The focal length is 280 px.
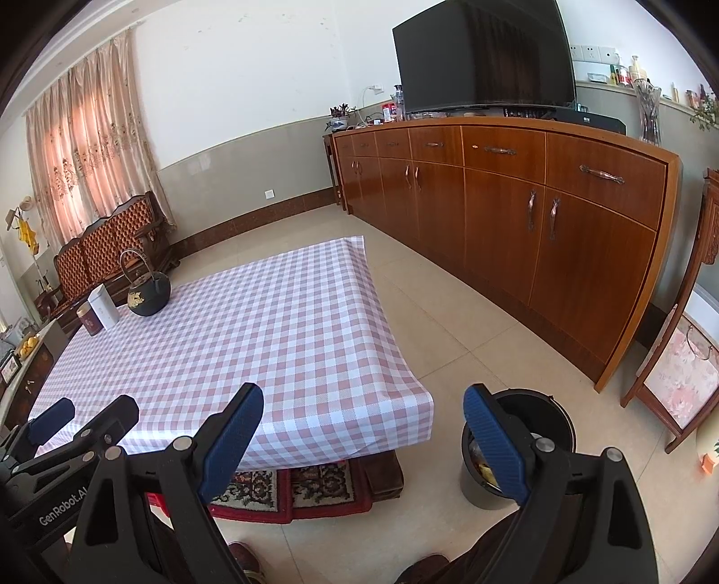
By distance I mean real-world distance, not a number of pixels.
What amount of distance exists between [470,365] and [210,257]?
7.645 feet

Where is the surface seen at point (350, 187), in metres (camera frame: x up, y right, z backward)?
(1.017, -0.096, -2.142)

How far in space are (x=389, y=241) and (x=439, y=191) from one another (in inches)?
26.41

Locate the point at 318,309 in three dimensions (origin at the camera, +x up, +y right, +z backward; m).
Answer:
(-0.001, -0.076, -0.478)

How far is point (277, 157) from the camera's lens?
93.10 inches

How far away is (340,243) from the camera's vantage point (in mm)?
701

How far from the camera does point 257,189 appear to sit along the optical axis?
2.46 meters

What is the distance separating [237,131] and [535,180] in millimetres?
2602

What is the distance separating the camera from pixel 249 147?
2.19 meters

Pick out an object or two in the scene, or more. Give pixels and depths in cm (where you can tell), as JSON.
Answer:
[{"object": "long wooden sideboard", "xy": [517, 211], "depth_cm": 78.6}, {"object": "television", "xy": [483, 58]}, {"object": "dark trash bin", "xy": [552, 413], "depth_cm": 44.9}]

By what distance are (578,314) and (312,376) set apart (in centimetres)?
82.6

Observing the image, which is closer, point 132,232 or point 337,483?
point 337,483

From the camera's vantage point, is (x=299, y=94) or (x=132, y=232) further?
(x=299, y=94)

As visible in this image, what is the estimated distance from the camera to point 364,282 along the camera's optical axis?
1.813 feet

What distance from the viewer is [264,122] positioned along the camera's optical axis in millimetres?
2123

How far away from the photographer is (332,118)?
85.56 inches

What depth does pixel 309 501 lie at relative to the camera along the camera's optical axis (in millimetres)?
509

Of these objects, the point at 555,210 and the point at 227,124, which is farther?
the point at 227,124
